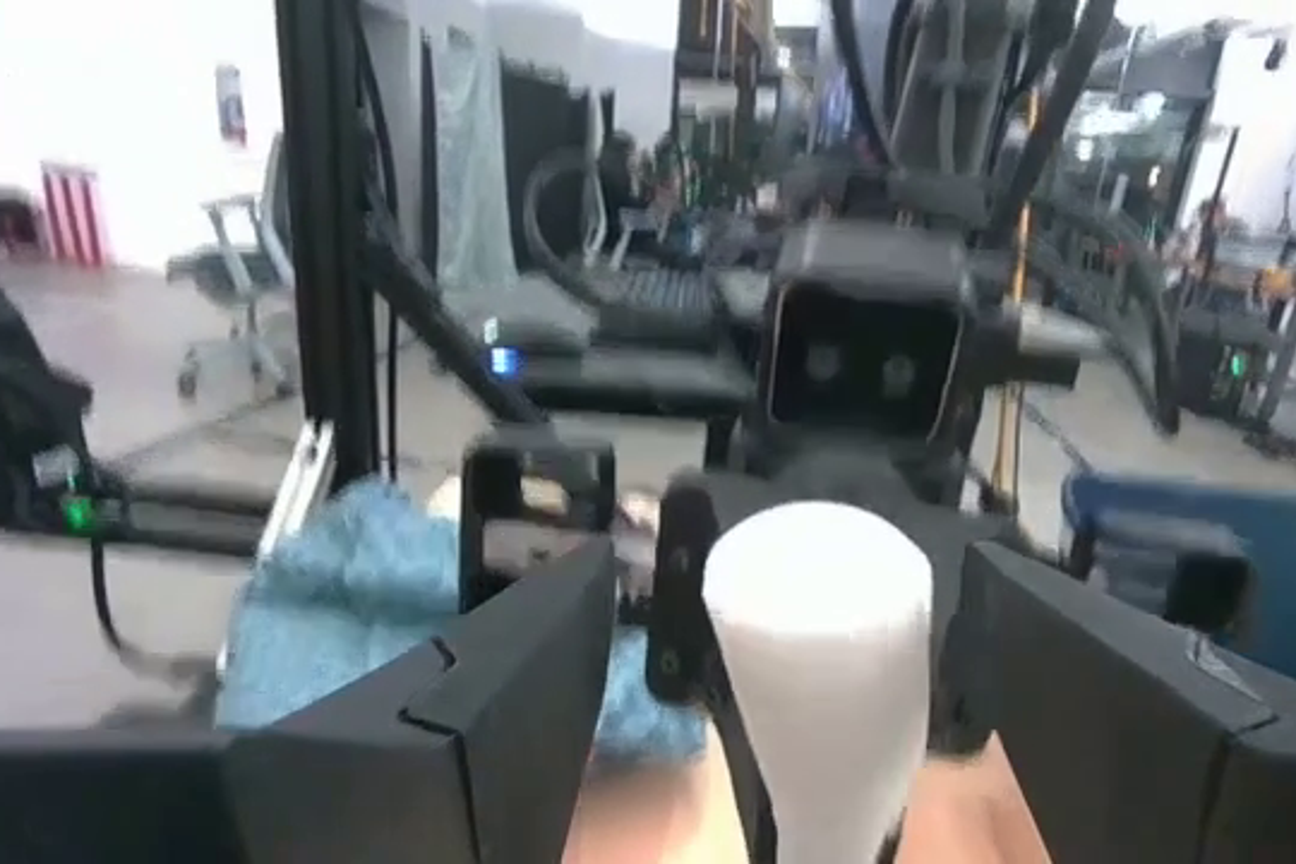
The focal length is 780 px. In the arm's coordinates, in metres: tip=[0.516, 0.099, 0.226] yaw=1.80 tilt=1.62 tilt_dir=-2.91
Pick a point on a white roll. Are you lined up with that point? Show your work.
White roll: at (817, 577)
Going straight down, the gripper lands at: (801, 567)
Gap right in the picture: about 0.001 m
Gap up in the picture: about -0.009 m
Picture right, in the arm's axes = (cos(yaw), sin(yaw)) = (cos(1.80), sin(1.80)) = (-0.227, 0.974)
Picture up, in the arm's axes = (-sin(yaw), cos(yaw)) = (-0.974, -0.227)
Move = gap right * picture right + gap up * picture up = 0.001 * (-0.227, 0.974) + (-0.009) * (-0.974, -0.227) = (0.009, 0.003) m
New position = tip + move = (0.516, 0.099) + (0.009, 0.003) = (0.525, 0.102) m
Distance to move = sqrt(0.009^2 + 0.003^2) = 0.009 m
Lined up (within 0.02 m)? 0.009 < 0.02, so yes
